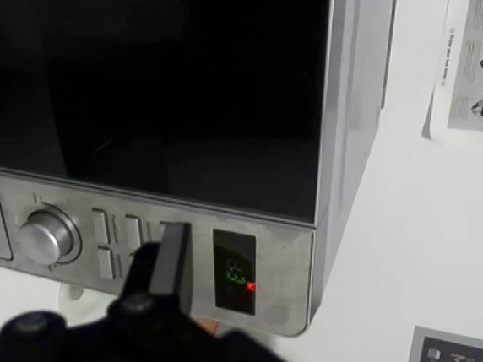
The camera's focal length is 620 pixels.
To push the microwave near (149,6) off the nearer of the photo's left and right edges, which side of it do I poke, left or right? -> right
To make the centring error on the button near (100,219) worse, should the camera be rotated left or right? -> right
